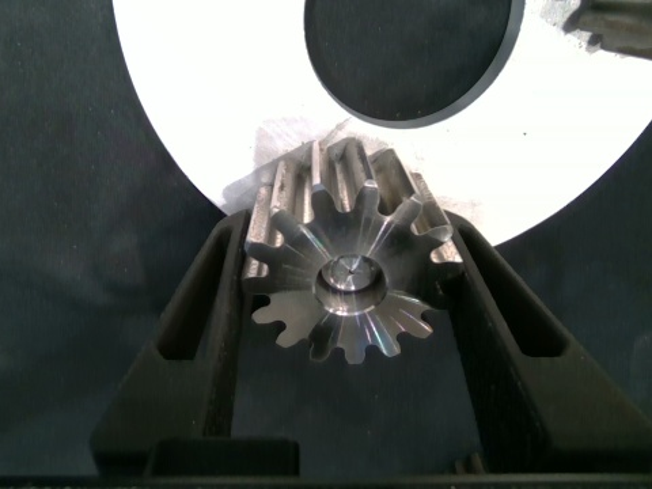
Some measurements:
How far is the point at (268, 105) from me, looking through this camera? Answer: 10.8 cm
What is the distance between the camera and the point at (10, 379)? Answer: 16.2 cm
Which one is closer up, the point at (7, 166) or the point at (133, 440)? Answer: the point at (133, 440)
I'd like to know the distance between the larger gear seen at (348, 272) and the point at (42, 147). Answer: 9.1 cm
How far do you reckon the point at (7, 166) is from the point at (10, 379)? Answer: 9.2 cm
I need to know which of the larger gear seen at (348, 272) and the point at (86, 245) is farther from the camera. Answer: the point at (86, 245)
